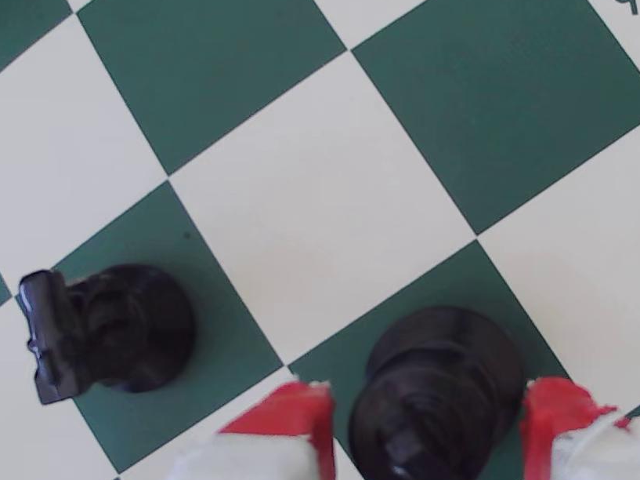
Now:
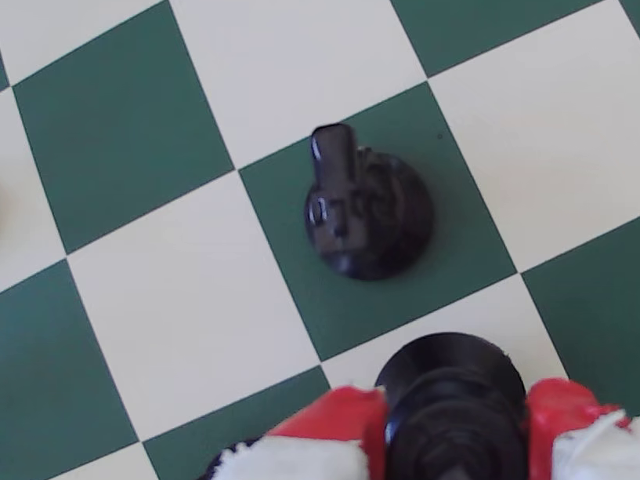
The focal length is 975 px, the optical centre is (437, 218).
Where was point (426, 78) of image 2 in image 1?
[166, 176]
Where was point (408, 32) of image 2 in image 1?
[144, 131]
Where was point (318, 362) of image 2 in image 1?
[116, 475]
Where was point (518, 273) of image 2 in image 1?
[284, 366]
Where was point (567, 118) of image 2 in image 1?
[312, 194]
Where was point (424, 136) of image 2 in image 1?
[172, 237]
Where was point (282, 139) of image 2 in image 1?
[47, 260]
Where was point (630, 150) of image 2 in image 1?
[384, 218]
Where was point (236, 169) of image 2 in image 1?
[13, 296]
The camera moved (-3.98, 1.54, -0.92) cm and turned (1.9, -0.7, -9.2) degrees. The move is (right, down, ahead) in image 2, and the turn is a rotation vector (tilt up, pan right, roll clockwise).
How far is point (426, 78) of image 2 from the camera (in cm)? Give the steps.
In image 1: (166, 176)
Lens distortion: too large to triangulate
Estimated depth ≈ 16.6 cm
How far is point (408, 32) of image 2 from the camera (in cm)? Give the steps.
In image 1: (144, 131)
Lens distortion: too large to triangulate
Estimated depth ≈ 16.7 cm
